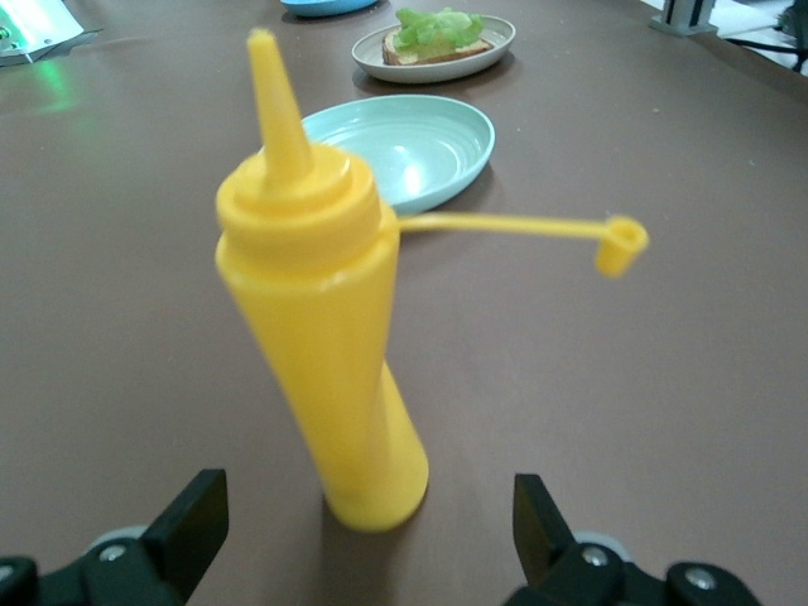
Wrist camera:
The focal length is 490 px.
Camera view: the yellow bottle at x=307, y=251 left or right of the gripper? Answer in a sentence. To reach the yellow bottle at x=307, y=251, the hand has to go left.
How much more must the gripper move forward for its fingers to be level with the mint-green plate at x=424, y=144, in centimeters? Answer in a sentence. Along the tool axis, the mint-green plate at x=424, y=144 sits beyond the tool tip by 28.5 cm.
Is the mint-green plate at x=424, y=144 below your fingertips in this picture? No.
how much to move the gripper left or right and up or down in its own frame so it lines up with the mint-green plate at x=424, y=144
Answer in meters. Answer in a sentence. The alignment correction needed for the mint-green plate at x=424, y=144 in the gripper frame is 0.029 m to the right and 0.169 m up.
